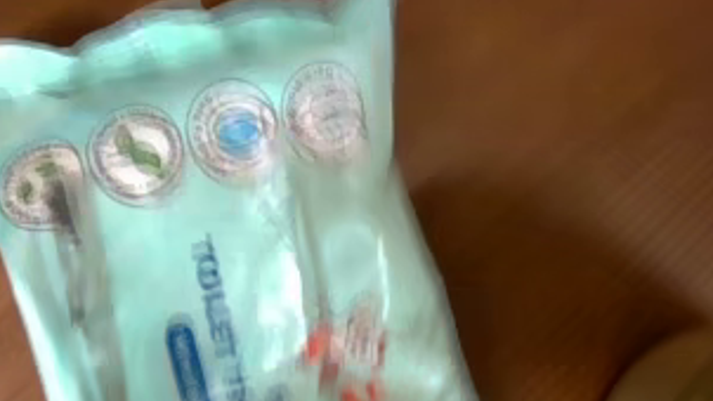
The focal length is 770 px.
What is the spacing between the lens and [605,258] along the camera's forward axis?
193 millimetres

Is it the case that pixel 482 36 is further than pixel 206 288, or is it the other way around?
pixel 482 36

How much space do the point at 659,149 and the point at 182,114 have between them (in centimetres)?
12.7

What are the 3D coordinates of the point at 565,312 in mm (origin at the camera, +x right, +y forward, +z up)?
(50, 189, -27)

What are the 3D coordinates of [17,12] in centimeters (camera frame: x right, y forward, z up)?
(-6.4, 14.2, 3.5)

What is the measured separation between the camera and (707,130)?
20.5cm

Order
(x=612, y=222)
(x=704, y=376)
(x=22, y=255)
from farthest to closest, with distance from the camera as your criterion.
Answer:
(x=612, y=222) → (x=704, y=376) → (x=22, y=255)

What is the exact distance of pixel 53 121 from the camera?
0.125 metres

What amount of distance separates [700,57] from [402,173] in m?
0.088

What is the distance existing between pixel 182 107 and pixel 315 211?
0.093ft

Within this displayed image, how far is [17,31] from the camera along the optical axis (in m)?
0.142

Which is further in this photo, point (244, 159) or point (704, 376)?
point (704, 376)

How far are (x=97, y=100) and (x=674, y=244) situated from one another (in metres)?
0.147

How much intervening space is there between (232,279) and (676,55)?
0.134 m

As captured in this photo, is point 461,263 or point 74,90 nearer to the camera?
point 74,90

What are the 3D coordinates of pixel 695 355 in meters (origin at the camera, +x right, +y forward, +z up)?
(0.076, 0.178, -0.035)

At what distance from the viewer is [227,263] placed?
4.91 inches

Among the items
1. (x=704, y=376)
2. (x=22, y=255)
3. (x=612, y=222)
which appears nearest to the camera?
(x=22, y=255)

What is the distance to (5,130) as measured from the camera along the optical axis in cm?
12.5

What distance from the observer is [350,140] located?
0.138 metres

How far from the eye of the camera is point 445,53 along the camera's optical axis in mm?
176

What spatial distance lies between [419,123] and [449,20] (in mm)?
24

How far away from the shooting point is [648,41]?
19.8 centimetres
